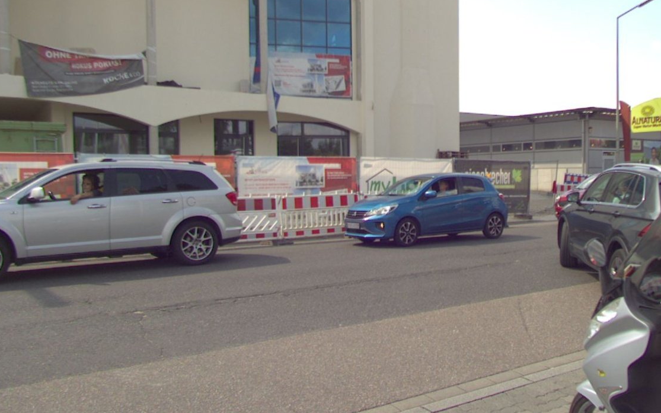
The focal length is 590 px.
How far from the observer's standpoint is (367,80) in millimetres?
24731

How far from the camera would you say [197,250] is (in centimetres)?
983

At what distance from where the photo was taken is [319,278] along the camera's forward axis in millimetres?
8463

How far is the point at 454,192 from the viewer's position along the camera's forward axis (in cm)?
1267

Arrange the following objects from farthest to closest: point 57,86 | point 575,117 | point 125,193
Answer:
point 575,117 > point 57,86 > point 125,193

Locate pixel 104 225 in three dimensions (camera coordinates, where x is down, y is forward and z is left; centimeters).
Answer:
(26, 908, 328)

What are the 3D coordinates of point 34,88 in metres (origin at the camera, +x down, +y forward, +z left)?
(-3.55, 19.22, 9.07)

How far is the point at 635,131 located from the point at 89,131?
87.3ft

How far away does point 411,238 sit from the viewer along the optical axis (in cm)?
1179

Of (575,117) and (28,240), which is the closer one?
(28,240)

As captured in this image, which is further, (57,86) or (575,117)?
(575,117)

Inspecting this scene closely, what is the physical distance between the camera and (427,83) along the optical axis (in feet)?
88.1

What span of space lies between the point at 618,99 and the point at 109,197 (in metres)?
23.0

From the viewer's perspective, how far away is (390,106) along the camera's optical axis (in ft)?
85.9

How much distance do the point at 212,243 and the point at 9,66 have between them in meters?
12.8

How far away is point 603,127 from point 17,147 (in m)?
29.6

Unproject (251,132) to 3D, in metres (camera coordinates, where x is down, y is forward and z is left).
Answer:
(-3.50, 29.20, 3.77)

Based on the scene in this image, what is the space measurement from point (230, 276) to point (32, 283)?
2670 millimetres

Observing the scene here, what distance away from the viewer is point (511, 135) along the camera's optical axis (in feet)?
121

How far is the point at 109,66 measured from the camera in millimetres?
20397

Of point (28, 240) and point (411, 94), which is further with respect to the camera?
point (411, 94)

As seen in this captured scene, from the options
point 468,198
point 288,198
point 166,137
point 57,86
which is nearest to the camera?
point 468,198

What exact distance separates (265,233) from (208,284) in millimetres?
8124
